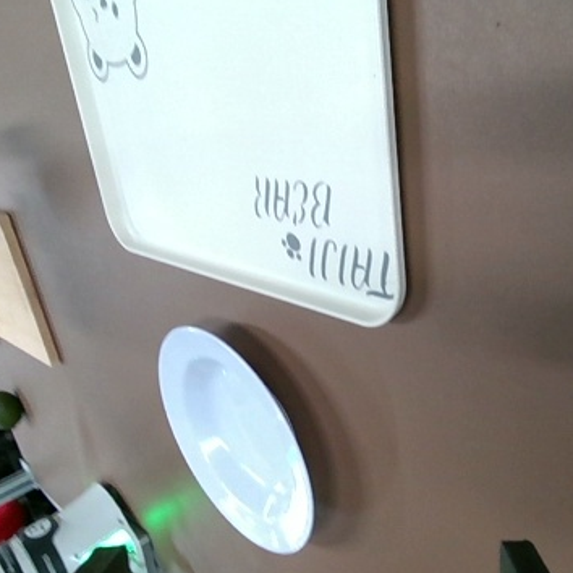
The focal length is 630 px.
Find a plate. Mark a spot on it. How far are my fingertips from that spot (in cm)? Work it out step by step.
Where the fingertips would meet: at (317, 551), depth ≈ 16.4 cm
Plate: at (230, 426), depth ≈ 59.5 cm
Ahead = object depth − fingertip depth = 59.5 − 16.4 = 43.1 cm
Right of the fingertips ≈ -11.0 cm
Down from the fingertips ≈ 3.8 cm
Straight-line distance = √(ahead² + right² + down²) = √(43.1² + (-11.0)² + 3.8²) = 44.6 cm
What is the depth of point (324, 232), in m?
0.407
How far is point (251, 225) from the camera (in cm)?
46.2
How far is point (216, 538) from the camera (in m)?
0.762
